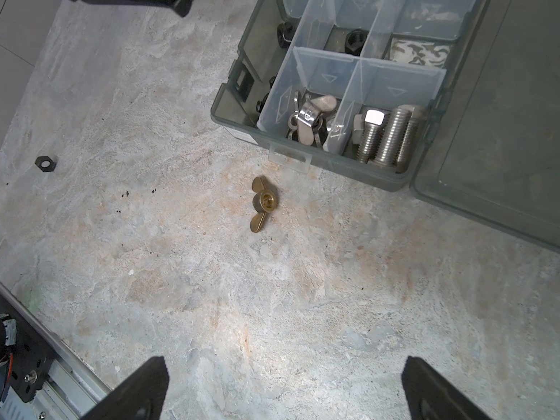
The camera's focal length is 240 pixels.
Is 100 mm more than the distance from the fingertips to the grey organizer box at (368, 80)?
A: No B: Yes
Answer: A: No
Is the brass wing nut at (265, 201) right of the gripper or left of it?
A: right B: left
Answer: B: left
Approach-axis distance from fingertips to the brass wing nut at (265, 201), please.
A: 328 mm B: 180 mm
Answer: B: 180 mm
